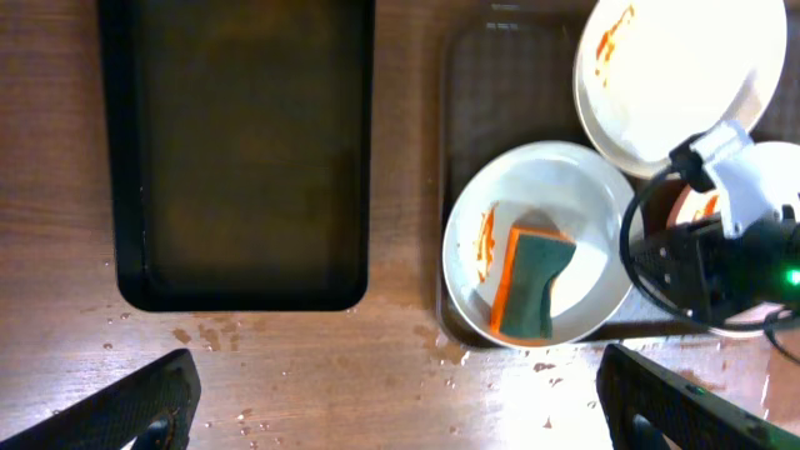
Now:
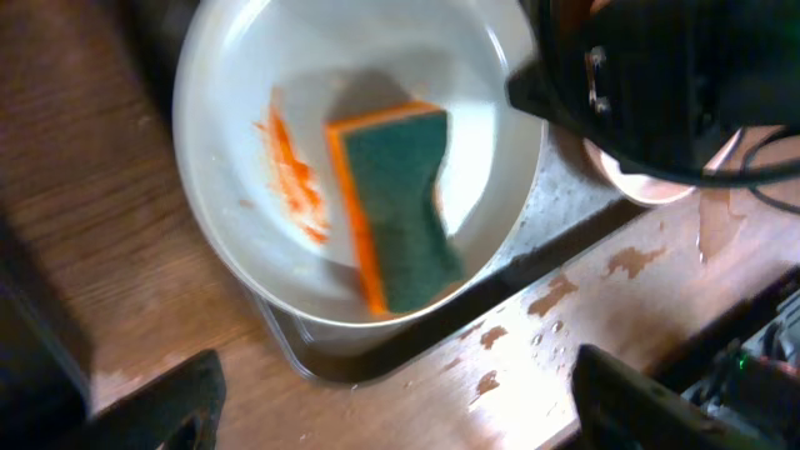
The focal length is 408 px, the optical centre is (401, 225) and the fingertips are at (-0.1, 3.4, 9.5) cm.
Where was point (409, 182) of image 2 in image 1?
[542, 271]
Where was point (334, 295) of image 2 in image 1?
[472, 311]
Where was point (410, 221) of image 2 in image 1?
[534, 291]
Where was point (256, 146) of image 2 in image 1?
[477, 223]
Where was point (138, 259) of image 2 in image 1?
[391, 240]
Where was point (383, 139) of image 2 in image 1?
[536, 244]
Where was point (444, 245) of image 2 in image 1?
[546, 314]
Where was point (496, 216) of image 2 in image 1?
[584, 318]
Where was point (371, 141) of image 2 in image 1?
[529, 242]
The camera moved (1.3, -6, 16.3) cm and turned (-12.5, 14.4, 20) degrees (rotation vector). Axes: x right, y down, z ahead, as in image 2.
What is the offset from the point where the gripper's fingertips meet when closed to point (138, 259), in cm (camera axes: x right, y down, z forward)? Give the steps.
Match in image 1: (391, 240)
Lens distortion: small
Without the rotation = (391, 240) rotated by (12.5, -14.4, -20) degrees = (276, 172)
Shift in x = 276 - 138 = 138 px
Pixels from centre = 276 - 401 = -125 px
Depth = (focal length * move right - pixels from centre * move ahead) / shift = (408 * 1.3 - (-125) * 16.3) / 138 = (530.4 - (-2037.5)) / 138 = 2567.9 / 138 = 18.6 cm
Right of the camera: about -12.2 cm
Down from the camera: about 1.6 cm
From the fingertips = (right, down, depth) - fingertips = (-12.2, 1.6, 18.6) - (-0.1, 3.4, 9.5) = (-12.1, -1.8, 9.1) cm
Between the fingers? no
